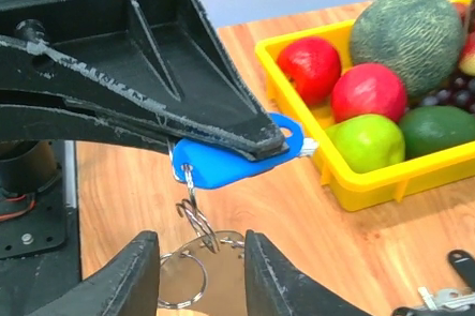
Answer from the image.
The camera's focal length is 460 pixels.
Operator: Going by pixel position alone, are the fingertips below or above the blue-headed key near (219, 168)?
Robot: Below.
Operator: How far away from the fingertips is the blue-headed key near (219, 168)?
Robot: 3cm.
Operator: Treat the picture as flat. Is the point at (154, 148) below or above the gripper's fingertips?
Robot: Above.
